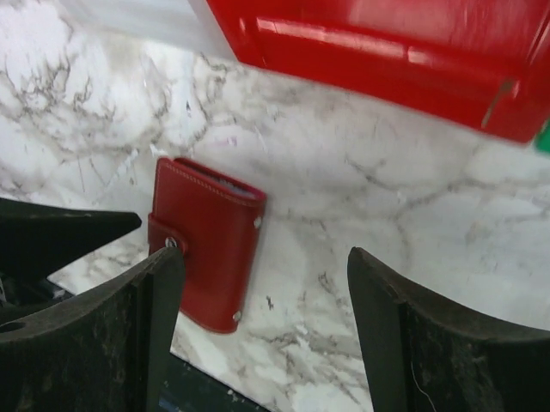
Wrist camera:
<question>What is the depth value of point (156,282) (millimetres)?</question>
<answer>114 millimetres</answer>
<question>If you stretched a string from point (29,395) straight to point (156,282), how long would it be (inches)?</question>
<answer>2.2 inches</answer>
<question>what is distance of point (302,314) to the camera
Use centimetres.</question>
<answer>23.3 centimetres</answer>
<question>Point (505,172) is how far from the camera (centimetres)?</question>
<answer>15.4 centimetres</answer>
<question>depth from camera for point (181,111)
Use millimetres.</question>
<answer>237 millimetres</answer>
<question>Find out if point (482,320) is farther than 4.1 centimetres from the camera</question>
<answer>yep</answer>
